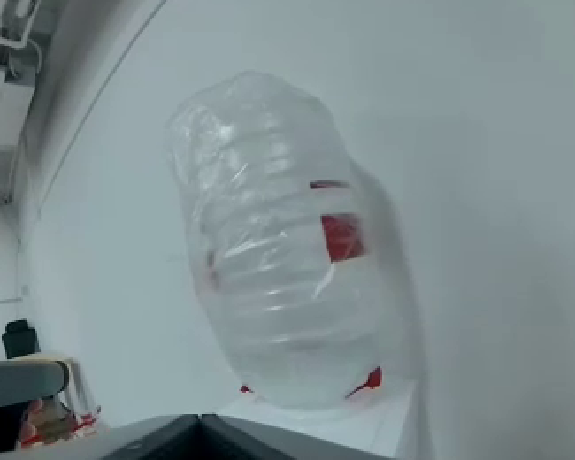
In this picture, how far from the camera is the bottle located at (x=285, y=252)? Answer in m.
0.322 m
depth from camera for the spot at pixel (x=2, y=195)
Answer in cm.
251.6 cm
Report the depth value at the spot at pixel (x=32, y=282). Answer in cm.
212.9 cm
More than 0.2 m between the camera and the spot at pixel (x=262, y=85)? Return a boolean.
true
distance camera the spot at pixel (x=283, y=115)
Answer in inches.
13.9 in
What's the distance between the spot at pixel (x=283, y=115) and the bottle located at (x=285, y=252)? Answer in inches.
7.0 in
